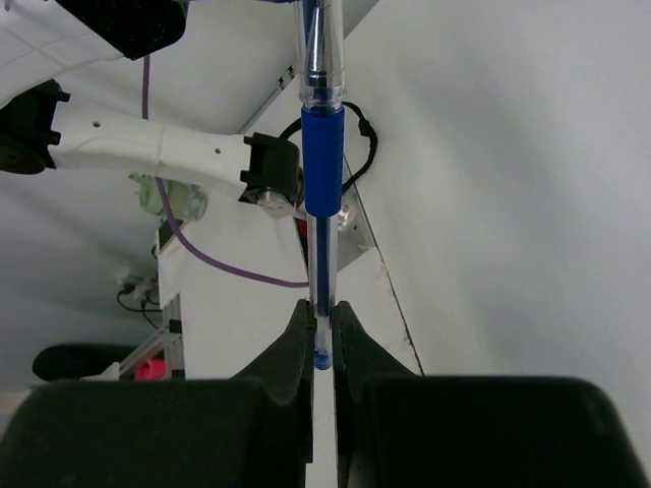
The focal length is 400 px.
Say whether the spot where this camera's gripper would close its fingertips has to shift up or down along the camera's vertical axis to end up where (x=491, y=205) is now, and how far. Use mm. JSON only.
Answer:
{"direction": "up", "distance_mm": 68}

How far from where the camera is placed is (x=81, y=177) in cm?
92.5

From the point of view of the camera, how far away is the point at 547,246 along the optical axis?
1.234ft

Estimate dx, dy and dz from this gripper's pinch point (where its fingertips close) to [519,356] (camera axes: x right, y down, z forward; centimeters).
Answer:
(17.8, 7.9, 22.4)

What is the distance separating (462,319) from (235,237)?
487 millimetres

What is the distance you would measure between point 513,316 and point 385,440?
1.294ft

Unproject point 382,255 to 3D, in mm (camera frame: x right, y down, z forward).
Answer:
(64, 9, 514)

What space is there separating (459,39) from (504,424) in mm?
564

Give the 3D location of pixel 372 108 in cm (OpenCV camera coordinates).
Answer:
(5.8, -20.6, 58.4)

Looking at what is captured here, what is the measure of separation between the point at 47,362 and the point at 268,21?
1.631 metres

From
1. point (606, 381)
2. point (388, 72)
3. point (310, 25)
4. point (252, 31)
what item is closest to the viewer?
point (310, 25)

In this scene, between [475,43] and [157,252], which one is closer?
[475,43]

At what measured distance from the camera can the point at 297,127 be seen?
679mm

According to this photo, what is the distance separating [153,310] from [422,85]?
3.775 feet

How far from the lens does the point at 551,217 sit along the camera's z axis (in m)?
0.379

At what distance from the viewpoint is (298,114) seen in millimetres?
700

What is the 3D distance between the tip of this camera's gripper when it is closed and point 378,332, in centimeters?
35.3

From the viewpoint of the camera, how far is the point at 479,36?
0.480 metres

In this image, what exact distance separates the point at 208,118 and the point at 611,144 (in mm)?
730

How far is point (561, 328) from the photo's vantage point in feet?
1.159

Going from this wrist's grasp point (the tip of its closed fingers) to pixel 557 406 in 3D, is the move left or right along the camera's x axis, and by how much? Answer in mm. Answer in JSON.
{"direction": "right", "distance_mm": 21}

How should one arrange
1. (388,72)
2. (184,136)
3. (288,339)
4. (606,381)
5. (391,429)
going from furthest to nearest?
(388,72) > (184,136) > (606,381) > (288,339) > (391,429)

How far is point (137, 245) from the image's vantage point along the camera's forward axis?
118.9 cm

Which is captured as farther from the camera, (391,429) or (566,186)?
(566,186)

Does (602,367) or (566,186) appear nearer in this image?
(602,367)

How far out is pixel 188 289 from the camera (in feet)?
2.830

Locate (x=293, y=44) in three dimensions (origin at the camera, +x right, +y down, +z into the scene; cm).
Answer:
(-7.3, -38.1, 74.0)
